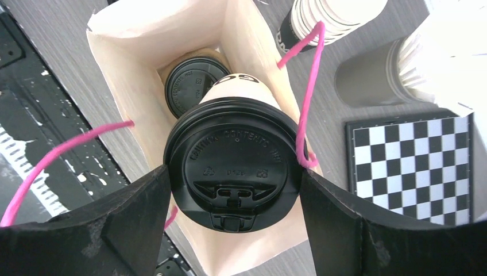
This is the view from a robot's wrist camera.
Does the cup seen at (235, 169) measure less than 200 millimetres from side to side? Reply YES or NO. Answer: YES
Say the depth of the cup seen at (235, 169). In mm, please. Answer: The cup seen at (235, 169) sits about 138 millimetres away.
